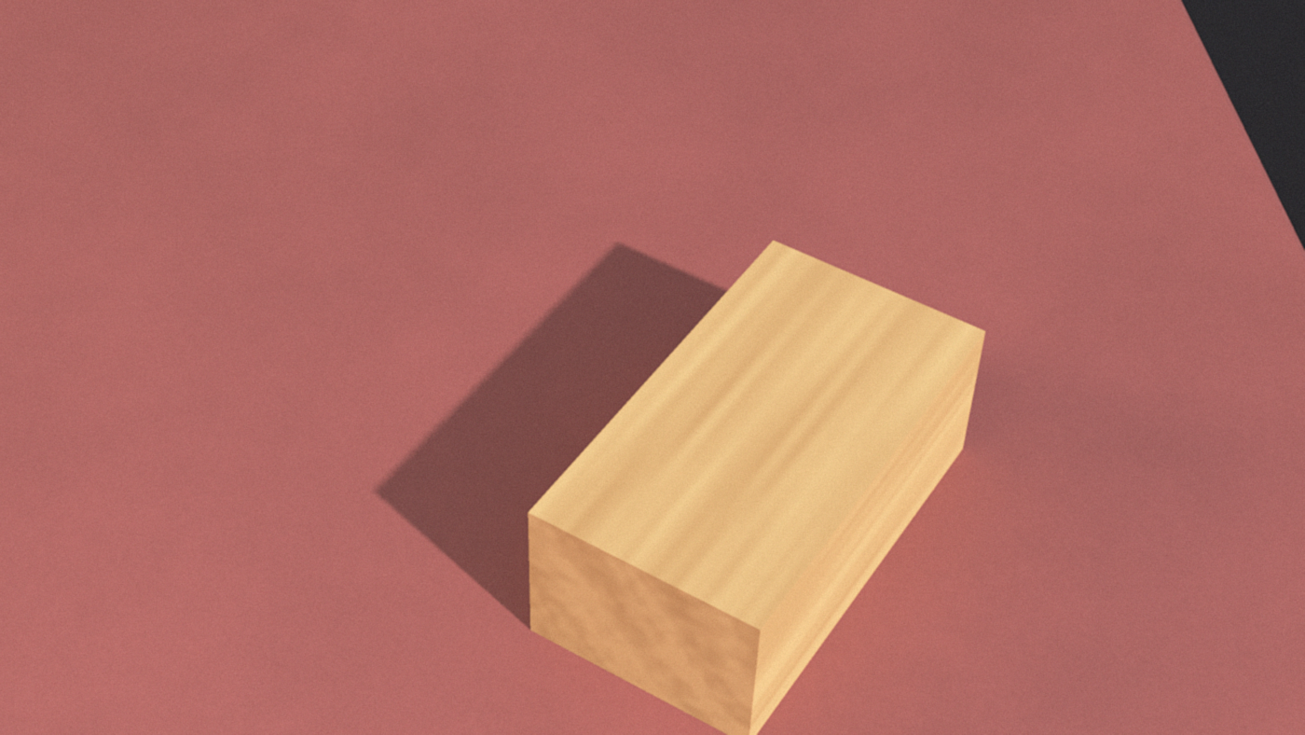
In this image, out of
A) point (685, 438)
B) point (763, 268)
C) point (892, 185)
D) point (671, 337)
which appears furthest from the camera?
point (892, 185)

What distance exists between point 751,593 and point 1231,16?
1.868ft

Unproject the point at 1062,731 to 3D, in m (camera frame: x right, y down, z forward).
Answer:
(0.056, 0.050, 0.286)

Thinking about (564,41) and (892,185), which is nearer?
(892,185)

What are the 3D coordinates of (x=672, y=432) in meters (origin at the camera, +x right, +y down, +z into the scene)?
(0.003, 0.009, 0.289)

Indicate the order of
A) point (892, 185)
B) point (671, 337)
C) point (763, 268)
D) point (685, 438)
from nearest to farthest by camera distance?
1. point (685, 438)
2. point (763, 268)
3. point (671, 337)
4. point (892, 185)

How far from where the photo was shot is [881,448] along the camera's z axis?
288 mm

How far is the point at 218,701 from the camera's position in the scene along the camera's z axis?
28.6 centimetres

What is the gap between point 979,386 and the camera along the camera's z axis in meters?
0.33

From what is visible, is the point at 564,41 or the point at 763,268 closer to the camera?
the point at 763,268

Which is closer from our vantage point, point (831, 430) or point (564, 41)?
point (831, 430)

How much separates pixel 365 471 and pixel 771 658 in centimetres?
7.5

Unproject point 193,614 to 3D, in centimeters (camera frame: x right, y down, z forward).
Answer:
(-6.5, 3.5, 29.6)

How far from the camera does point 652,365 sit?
33.4 cm

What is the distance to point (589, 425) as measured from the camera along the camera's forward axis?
0.32m

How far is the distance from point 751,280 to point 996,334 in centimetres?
5.1

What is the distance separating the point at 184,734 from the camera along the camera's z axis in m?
0.28

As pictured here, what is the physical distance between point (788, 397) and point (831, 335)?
0.047ft

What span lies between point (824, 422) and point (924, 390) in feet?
0.05

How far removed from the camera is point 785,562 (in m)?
0.27

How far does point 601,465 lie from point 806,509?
0.03 metres

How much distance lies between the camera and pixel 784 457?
28.6 cm

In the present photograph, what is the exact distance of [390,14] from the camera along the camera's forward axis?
0.40m
